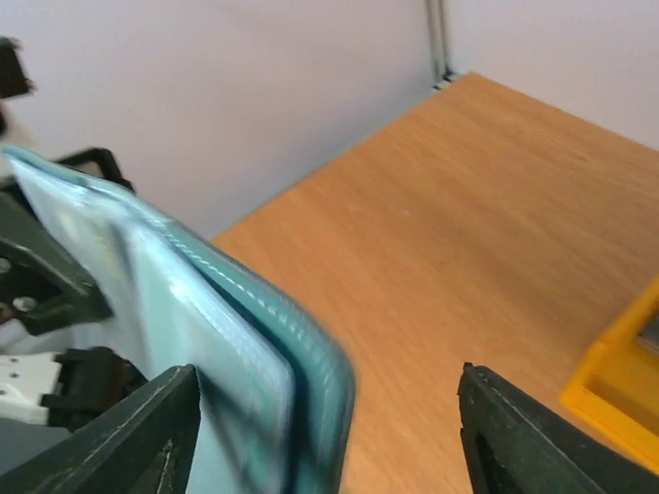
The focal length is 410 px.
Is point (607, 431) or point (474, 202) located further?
point (474, 202)

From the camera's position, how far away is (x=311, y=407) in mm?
79

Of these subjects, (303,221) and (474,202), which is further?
(303,221)

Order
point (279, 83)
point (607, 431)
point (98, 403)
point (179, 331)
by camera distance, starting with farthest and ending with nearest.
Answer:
point (279, 83) > point (98, 403) > point (607, 431) > point (179, 331)

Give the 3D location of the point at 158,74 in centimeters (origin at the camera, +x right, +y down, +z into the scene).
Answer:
(-24.6, -24.8, 58.6)

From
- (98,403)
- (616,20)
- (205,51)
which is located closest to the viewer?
(98,403)

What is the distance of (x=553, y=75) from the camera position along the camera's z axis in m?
0.619

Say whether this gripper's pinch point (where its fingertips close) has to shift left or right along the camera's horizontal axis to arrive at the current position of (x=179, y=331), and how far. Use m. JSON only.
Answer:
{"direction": "left", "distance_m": 0.037}

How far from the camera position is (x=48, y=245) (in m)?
0.148

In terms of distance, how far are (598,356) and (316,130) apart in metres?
0.586

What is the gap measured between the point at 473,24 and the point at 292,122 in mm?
358

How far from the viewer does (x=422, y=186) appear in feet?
2.095

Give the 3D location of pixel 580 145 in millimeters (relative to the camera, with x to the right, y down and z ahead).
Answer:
(373, -145, 590)

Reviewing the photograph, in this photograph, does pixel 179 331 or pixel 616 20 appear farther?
pixel 616 20

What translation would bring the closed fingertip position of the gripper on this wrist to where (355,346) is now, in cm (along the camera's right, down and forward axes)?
(3.6, 9.6, 41.9)

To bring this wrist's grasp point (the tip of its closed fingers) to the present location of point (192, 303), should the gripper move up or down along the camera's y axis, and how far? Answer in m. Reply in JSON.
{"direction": "up", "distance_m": 0.021}

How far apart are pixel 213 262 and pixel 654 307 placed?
0.445m

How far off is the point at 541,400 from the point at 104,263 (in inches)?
17.22

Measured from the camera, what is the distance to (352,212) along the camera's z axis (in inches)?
25.75

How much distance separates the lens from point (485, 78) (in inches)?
29.50

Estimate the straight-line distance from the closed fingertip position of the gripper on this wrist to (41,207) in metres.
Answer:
0.119

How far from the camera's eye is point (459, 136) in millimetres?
681

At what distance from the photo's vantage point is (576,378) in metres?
0.372

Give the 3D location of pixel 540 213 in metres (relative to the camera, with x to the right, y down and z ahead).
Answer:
(0.289, -0.041, 0.544)

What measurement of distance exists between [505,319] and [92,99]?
2.037 ft

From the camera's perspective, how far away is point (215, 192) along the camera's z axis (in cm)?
75.0

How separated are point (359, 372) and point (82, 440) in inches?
18.05
